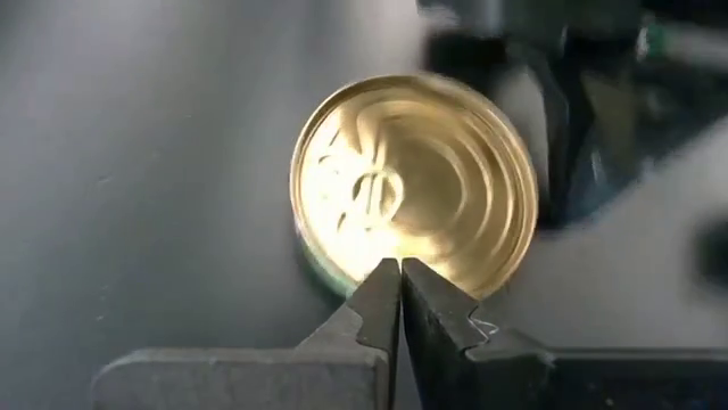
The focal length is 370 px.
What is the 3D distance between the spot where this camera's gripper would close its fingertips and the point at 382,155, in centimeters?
4.4

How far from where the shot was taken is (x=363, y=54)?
0.178 meters

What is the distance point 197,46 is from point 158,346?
0.126 meters

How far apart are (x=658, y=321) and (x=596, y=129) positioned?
3.91 inches

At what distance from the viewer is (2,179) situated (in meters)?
0.133

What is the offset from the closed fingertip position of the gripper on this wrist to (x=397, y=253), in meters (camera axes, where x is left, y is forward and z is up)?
(0.000, 0.013, 0.004)

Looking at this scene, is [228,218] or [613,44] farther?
[228,218]

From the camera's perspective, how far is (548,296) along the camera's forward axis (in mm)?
158

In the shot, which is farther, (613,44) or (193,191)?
(193,191)

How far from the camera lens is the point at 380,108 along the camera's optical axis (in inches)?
5.26

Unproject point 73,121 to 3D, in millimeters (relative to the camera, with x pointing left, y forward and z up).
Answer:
(116, 143, 34)

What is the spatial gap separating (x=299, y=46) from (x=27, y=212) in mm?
127

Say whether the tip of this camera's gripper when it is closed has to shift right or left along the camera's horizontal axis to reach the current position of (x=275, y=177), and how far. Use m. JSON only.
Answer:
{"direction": "left", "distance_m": 0.048}

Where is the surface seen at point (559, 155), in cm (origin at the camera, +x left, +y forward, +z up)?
(-7.7, 14.6, 2.1)

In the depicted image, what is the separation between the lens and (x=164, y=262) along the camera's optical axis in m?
0.134

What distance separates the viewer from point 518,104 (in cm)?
18.5

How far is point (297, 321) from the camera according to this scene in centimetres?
13.7

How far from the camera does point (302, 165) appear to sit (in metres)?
0.129

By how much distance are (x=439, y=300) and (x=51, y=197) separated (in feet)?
0.475

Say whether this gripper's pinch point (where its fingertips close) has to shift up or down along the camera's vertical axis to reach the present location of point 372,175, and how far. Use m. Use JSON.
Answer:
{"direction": "up", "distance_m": 0.030}

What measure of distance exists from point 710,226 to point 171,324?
253 mm

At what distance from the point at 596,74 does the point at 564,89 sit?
1.0cm

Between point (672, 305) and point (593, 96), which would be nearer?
point (593, 96)

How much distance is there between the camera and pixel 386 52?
181mm

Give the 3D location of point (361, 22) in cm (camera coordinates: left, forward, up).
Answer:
(0.3, 18.4, 9.4)
